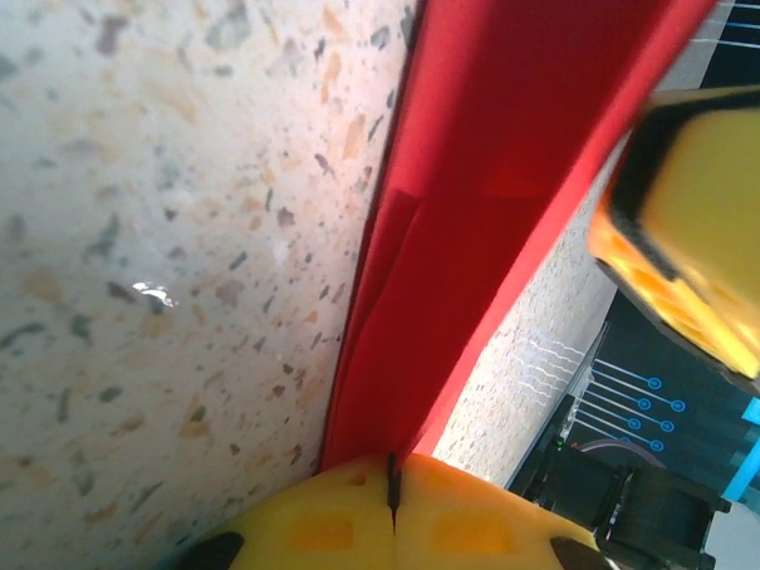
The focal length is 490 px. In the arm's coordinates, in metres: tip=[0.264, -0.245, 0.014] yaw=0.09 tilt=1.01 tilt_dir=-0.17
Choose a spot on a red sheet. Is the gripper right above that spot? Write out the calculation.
Red sheet: pixel (526, 88)
Spot straight below the gripper: (358, 458)
Gap right in the image ~ 0.018 m
Gap up in the image ~ 0.068 m
Image right, in the arm's axes = (cos(yaw), sin(yaw)) = (cos(0.09), sin(0.09)) = (0.996, 0.090)
Image up, in the arm's axes = (-sin(yaw), cos(yaw)) = (-0.090, 0.996)
Move = gap right * image right + gap up * image up = 0.018 * (0.996, 0.090) + 0.068 * (-0.090, 0.996) = (0.012, 0.069) m
New position = tip + move = (0.264, -0.245) + (0.012, 0.069) = (0.276, -0.176) m
Length of the move = sqrt(0.012**2 + 0.069**2) = 0.070 m
Lined up (within 0.02 m)? 0.070 >= 0.02, so no
